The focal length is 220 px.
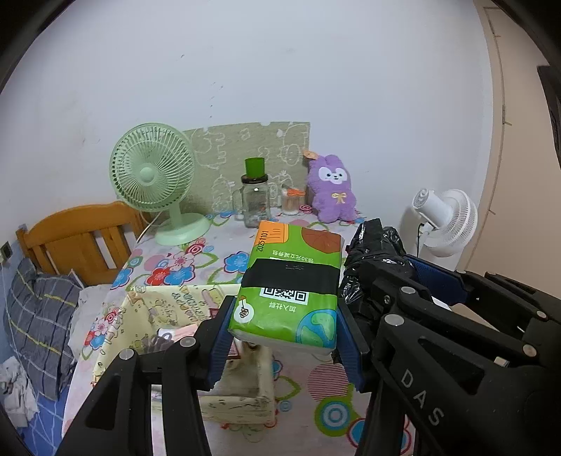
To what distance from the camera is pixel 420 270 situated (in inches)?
4.71

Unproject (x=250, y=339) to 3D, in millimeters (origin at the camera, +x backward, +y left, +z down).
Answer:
(-98, 16, 46)

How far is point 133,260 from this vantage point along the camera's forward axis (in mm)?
479

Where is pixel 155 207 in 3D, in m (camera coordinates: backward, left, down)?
(-0.456, 0.311, -0.091)

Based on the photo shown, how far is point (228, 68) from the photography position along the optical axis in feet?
1.521

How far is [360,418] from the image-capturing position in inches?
7.51

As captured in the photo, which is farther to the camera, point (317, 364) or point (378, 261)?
point (317, 364)

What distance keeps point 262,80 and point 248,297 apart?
656 millimetres

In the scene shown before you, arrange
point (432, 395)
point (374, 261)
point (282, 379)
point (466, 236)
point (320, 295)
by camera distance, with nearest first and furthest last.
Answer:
point (432, 395) → point (320, 295) → point (374, 261) → point (282, 379) → point (466, 236)

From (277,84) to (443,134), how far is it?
28.90 inches

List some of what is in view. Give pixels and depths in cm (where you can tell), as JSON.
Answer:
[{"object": "flower-print tablecloth", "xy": [182, 263], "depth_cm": 46.9}, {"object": "purple plush rabbit", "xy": [331, 190], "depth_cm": 60.3}, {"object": "yellow fabric box", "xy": [242, 396]}, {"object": "green fan", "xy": [154, 175], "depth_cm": 39.0}, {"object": "green tissue pack", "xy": [291, 284], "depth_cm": 10.8}]

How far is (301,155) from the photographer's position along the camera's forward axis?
25.90 inches

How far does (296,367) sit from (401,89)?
90.0 centimetres

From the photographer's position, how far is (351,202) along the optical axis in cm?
61.9

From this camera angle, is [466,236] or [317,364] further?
[466,236]

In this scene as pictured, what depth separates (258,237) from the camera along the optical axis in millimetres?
126

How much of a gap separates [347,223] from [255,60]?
57.8 cm

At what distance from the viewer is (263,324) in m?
0.095
